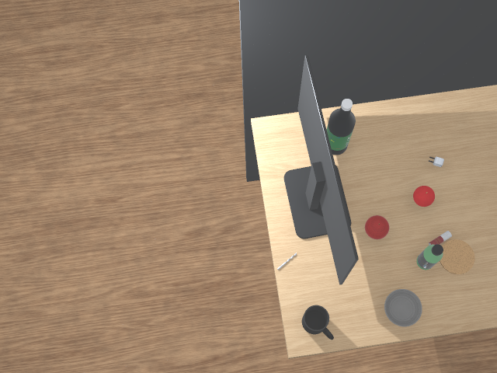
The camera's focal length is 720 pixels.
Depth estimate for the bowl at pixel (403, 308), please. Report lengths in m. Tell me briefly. About 2.08 m.
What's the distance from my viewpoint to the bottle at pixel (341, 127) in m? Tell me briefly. Roughly 2.04 m from the viewpoint.
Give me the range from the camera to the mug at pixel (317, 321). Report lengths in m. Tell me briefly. Somewhere near 2.07 m.
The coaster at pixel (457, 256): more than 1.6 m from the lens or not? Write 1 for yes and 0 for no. 1
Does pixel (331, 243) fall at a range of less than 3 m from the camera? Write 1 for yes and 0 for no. 1
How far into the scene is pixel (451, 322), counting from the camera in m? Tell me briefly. Roughly 2.07 m from the viewpoint.
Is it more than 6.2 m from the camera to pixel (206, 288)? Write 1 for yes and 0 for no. 0
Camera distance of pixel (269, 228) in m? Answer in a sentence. I'd say 2.17 m.
